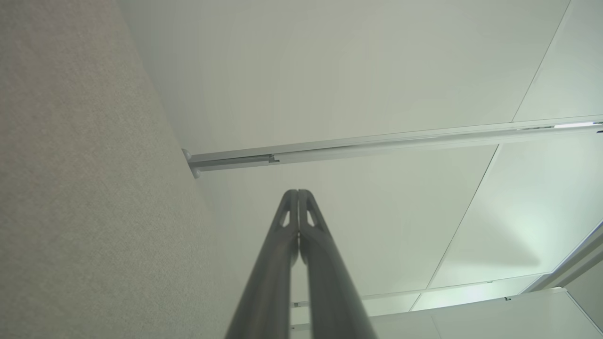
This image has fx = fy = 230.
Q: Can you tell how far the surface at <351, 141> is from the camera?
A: About 708 mm
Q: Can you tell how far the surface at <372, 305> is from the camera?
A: About 1282 mm
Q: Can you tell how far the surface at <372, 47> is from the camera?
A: About 543 mm
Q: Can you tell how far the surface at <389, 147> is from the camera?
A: About 715 mm
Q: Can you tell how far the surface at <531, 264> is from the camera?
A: About 1191 mm
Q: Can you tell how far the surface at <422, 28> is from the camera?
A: About 518 mm
